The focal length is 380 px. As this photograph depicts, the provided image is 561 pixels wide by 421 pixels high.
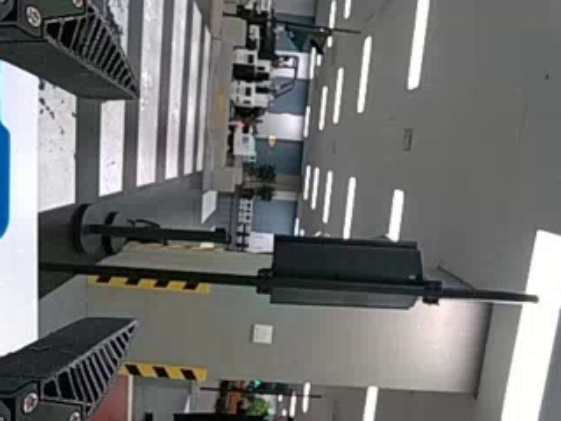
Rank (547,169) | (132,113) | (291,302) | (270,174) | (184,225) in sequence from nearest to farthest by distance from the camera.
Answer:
(291,302) → (547,169) → (132,113) → (184,225) → (270,174)

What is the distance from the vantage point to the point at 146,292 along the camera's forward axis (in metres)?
2.45

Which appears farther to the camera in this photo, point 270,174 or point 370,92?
point 270,174

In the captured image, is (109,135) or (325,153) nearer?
(109,135)

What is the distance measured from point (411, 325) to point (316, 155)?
8044 millimetres

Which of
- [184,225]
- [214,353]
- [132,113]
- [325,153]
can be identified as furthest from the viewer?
[325,153]

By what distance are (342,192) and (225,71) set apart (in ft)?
10.67

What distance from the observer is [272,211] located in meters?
11.91

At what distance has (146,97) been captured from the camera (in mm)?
3282

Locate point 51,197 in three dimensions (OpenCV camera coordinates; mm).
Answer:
(-1200, -70, 1968)

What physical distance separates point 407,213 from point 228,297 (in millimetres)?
2479

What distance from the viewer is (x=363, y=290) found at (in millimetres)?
1743

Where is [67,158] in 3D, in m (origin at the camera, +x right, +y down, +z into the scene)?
(-1.186, -0.289, 2.091)

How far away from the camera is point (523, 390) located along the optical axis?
7.083 ft

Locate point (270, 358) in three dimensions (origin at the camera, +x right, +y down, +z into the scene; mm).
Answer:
(-65, 1002, 2562)

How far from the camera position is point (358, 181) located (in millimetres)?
6378

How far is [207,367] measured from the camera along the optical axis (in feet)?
8.35

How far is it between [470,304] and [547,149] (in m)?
1.10

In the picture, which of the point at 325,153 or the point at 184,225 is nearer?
the point at 184,225

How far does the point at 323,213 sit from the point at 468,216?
5836mm

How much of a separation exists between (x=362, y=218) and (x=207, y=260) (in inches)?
139.09

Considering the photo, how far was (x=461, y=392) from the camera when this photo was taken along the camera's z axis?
2656 millimetres

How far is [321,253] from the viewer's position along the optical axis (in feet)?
5.88
